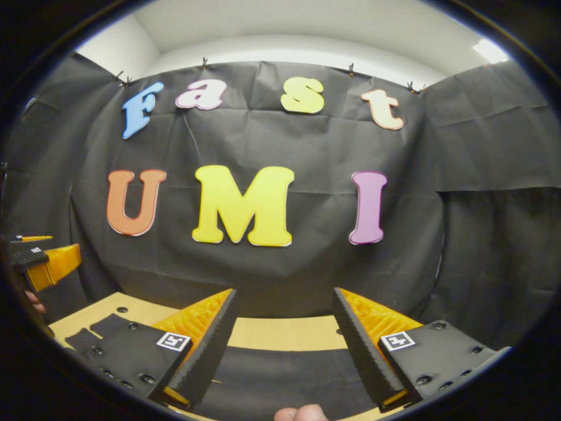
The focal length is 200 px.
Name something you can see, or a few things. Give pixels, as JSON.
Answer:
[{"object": "jeans", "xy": [284, 377]}]

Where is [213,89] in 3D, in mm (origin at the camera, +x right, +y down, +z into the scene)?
(-343, -692, 783)

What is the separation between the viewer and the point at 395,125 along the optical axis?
3.026 feet

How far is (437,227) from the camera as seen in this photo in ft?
2.567

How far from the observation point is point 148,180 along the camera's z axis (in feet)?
2.159

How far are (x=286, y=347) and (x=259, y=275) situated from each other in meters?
0.302

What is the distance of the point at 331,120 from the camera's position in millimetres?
874

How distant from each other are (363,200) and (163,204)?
78.5 centimetres

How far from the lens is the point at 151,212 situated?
0.649m

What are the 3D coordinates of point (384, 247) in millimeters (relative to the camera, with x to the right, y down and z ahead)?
(440, 178, 744)

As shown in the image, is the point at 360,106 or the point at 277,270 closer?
the point at 277,270

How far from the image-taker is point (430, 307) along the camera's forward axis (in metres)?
0.716

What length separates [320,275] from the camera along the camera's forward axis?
687mm

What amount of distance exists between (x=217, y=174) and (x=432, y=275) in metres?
1.161

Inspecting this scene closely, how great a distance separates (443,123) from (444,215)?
0.694 m

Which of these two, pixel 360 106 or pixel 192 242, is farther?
pixel 360 106

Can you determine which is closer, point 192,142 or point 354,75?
point 192,142

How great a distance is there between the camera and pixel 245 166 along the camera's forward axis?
73.5 centimetres
